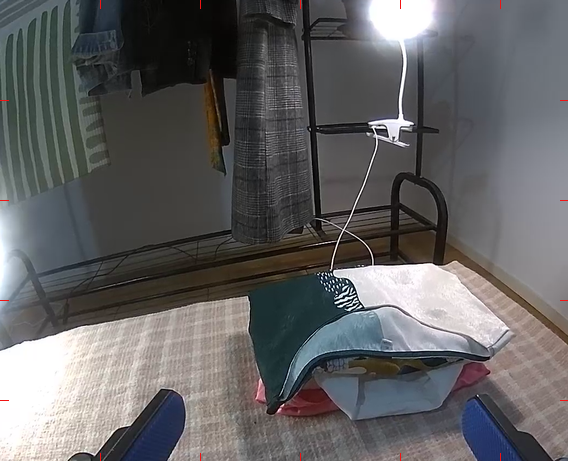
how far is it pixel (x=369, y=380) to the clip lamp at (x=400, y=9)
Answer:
The straight-line distance between pixel (x=369, y=380) and the clip lamp at (x=400, y=9) is 27.4 inches.
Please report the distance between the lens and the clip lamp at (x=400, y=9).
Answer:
The range from the camera to the clip lamp at (x=400, y=9) is 22.3 inches.
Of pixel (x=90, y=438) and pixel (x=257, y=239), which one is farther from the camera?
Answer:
Of the pair pixel (x=257, y=239) and pixel (x=90, y=438), the one farther out is pixel (x=257, y=239).
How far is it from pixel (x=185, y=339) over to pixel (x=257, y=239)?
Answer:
Straight-line distance, pixel (x=185, y=339) to pixel (x=257, y=239): 13.2 inches.
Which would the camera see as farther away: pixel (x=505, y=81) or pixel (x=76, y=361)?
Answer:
As for pixel (x=505, y=81) and pixel (x=76, y=361), the farther away is pixel (x=505, y=81).
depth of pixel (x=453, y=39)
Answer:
In camera coordinates, pixel (x=453, y=39) has a depth of 43.8 inches.
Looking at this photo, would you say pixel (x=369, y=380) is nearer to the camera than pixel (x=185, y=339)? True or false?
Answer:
true
